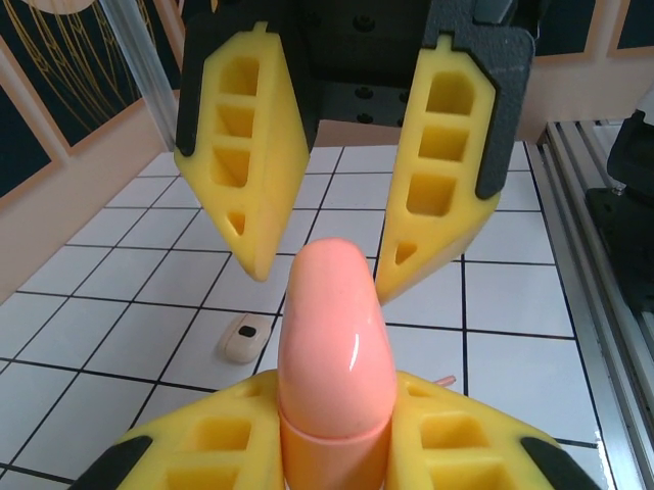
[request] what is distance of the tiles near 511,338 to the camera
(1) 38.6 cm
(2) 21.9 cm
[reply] 1
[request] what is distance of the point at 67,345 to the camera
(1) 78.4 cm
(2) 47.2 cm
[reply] 2
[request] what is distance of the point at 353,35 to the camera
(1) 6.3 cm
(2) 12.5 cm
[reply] 2
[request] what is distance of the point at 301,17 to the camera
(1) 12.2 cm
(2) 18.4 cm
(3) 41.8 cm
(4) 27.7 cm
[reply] 1
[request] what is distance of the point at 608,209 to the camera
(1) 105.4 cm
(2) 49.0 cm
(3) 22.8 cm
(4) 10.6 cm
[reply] 2
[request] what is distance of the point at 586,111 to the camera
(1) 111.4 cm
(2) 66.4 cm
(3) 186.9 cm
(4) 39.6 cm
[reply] 2
